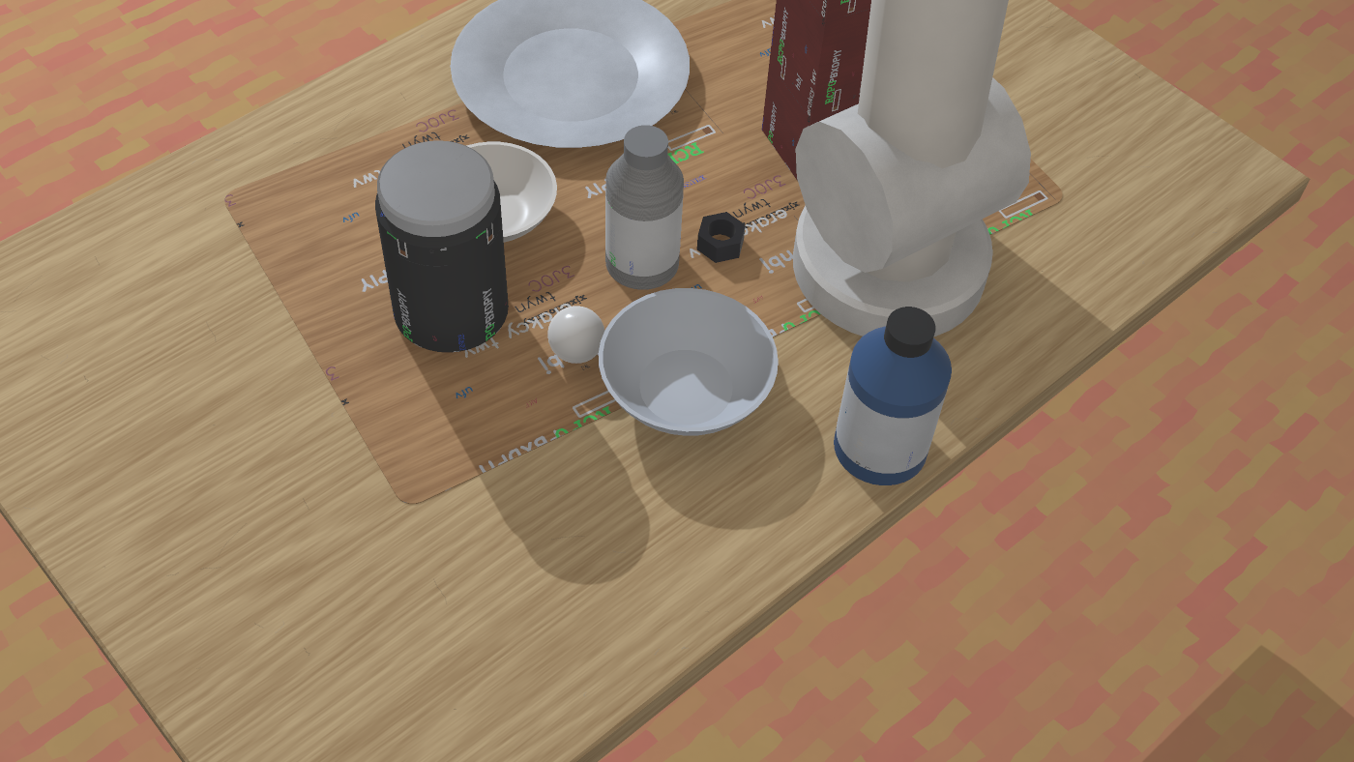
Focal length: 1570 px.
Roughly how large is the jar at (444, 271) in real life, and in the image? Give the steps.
Actual size: about 14.9 cm
Edge pixels: (431, 141), (452, 351)
Apparent size = sqrt((452 - 431)^2 + (351 - 141)^2) = 211 px
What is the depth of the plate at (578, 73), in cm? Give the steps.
Actual size: about 18.9 cm
Edge pixels: (452, 73), (689, 73)
Apparent size = 689 - 452 = 237 px
Distance from the camera = focal length * actual size / apparent size = 1570 * 18.9 / 237 = 125.2 cm
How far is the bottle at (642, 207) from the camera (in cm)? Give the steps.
Actual size: about 5.3 cm
Edge pixels: (605, 207), (682, 207)
Apparent size = 682 - 605 = 77 px
Distance from the camera = focal length * actual size / apparent size = 1570 * 5.3 / 77 = 108.1 cm
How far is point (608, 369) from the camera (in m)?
1.063
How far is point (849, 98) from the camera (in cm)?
115.3
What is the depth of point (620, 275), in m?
1.138
